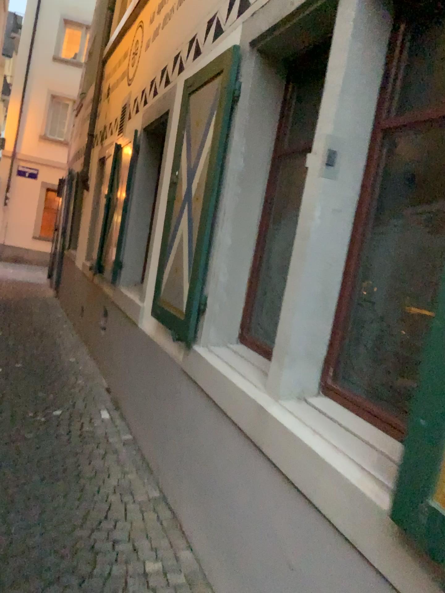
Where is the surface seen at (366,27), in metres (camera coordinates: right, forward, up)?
(0.49, 1.69, 0.90)

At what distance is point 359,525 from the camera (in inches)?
49.0

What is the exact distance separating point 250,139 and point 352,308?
1.10m

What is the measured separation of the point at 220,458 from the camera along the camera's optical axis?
6.92 ft

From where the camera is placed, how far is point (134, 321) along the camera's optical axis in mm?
3938

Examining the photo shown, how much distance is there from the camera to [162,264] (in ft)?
10.3

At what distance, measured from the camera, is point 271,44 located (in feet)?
7.64

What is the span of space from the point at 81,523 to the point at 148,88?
3800mm

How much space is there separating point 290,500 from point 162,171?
2.63 metres

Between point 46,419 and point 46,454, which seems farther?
point 46,419

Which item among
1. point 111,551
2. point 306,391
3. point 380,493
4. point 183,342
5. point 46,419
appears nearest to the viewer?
point 380,493

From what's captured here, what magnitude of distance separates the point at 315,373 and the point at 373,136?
0.87 m

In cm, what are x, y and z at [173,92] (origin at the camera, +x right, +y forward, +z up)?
(-34, 356, 142)

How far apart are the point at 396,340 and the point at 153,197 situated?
9.74ft

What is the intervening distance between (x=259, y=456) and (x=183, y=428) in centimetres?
88

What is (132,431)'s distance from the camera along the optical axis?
3.50 meters

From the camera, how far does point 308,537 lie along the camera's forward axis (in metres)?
1.44

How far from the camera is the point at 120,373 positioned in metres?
4.22

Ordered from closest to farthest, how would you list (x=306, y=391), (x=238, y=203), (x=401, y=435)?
(x=401, y=435) → (x=306, y=391) → (x=238, y=203)

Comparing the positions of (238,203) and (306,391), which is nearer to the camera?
(306,391)

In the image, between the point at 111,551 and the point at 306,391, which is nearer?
the point at 306,391

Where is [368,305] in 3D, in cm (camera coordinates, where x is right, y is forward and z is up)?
(53, 179, -6)

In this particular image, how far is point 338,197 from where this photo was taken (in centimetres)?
174
